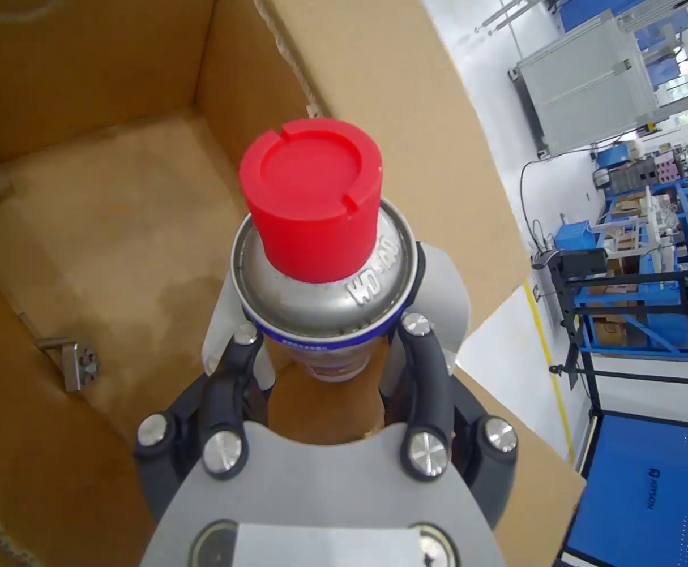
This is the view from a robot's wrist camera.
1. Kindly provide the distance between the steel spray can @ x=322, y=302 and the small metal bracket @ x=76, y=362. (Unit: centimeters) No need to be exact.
My estimate is 23cm.
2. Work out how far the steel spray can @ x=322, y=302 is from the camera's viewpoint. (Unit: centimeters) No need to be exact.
Somewhere near 8cm.
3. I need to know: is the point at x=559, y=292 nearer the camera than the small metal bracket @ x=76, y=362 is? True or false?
false
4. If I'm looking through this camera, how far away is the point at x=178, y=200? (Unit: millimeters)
Maybe 245mm.
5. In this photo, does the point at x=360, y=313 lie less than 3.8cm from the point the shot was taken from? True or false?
false
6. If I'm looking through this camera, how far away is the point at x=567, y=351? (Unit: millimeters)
2487mm.
